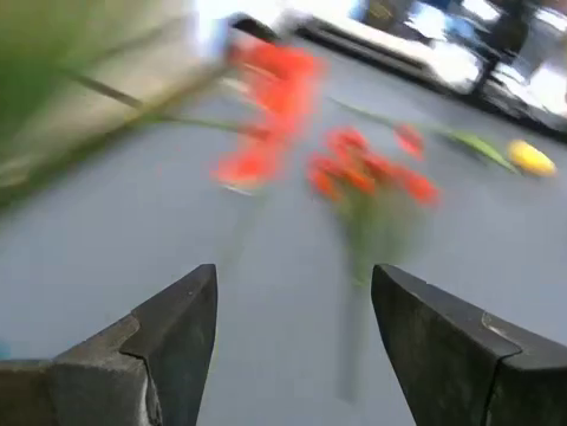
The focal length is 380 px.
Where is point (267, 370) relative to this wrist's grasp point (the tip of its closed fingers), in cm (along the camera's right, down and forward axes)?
(-1.7, 10.9, 20.0)

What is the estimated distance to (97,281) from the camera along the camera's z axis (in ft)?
1.076

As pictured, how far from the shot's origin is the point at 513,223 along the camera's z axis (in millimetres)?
505

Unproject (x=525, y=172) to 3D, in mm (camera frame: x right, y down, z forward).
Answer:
(361, -61, 593)

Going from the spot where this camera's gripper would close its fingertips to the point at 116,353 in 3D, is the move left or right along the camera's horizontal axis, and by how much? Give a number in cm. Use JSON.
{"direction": "left", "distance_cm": 3.0}

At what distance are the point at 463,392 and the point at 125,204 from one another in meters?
0.382

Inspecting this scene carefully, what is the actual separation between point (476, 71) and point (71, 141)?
0.649 metres

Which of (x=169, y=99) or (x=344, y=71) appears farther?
(x=344, y=71)

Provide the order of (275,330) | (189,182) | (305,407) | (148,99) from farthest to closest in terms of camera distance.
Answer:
(148,99) → (189,182) → (275,330) → (305,407)

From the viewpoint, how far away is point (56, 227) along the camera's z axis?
0.353 meters

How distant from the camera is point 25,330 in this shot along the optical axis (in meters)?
0.285

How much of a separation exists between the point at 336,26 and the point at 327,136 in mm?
361

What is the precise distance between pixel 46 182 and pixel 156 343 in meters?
0.400

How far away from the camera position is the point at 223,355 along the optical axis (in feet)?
1.018

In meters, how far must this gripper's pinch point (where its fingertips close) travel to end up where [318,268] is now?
0.286

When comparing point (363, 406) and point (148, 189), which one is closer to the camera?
point (363, 406)

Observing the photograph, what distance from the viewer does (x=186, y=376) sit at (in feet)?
0.248

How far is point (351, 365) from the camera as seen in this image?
0.330 metres

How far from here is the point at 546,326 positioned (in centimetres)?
40.3

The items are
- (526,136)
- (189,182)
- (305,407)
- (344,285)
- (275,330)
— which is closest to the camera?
(305,407)

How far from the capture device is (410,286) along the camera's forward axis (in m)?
0.090

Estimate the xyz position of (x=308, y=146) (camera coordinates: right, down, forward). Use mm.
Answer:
(34, -91, 528)

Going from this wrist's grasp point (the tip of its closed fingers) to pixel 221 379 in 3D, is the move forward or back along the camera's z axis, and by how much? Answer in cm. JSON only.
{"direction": "forward", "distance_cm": 18.8}

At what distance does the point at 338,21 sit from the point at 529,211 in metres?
0.529

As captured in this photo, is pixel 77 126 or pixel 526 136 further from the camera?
pixel 526 136

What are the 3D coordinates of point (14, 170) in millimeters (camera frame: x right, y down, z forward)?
(-275, -43, 373)

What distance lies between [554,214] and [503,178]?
0.261 ft
